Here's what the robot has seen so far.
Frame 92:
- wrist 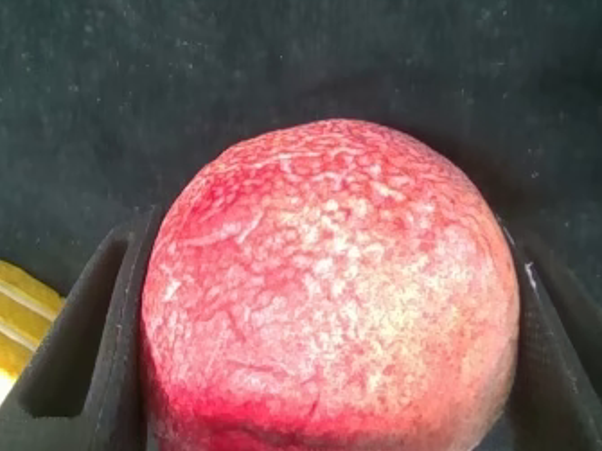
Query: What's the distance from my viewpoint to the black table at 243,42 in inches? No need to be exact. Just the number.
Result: 4
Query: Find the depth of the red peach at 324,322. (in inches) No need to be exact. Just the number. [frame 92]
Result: 3
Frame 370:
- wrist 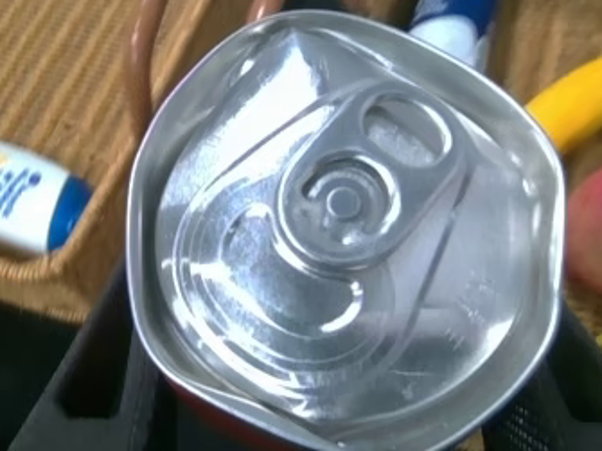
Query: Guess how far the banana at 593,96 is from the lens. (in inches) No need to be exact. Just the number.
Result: 13
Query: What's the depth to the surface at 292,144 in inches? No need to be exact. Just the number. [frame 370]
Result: 4
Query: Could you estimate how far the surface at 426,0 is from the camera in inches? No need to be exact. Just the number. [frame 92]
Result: 4
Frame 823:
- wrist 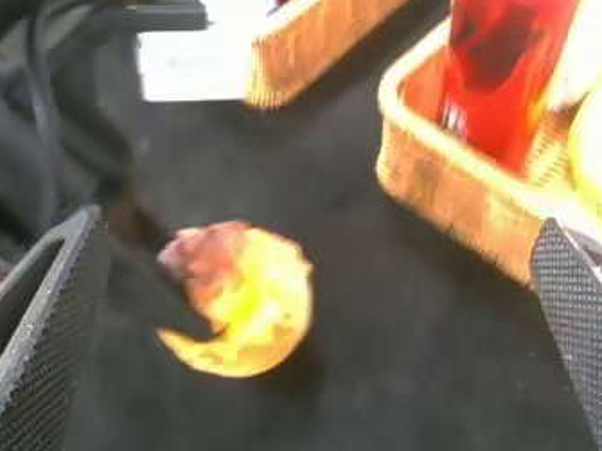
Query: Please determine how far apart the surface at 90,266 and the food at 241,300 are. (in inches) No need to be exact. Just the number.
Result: 6
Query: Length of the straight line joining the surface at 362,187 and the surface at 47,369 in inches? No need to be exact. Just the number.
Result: 12
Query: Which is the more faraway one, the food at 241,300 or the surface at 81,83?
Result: food at 241,300
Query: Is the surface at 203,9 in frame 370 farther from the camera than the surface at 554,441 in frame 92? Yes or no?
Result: Yes
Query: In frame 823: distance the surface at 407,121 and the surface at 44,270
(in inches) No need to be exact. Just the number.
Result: 10
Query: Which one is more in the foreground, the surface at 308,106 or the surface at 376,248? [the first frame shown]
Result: surface at 376,248
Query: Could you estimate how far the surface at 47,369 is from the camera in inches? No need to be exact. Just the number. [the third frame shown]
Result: 4
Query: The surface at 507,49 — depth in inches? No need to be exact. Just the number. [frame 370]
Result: 15
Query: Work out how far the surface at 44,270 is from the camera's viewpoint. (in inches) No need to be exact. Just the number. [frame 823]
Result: 4
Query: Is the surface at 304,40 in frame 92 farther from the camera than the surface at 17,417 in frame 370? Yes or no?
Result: No
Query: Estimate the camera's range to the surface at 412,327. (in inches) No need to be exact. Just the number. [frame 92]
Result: 4
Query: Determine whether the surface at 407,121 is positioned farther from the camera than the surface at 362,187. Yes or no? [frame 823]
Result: No
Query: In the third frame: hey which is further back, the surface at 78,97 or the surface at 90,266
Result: surface at 78,97
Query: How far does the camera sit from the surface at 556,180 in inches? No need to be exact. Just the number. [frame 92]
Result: 5
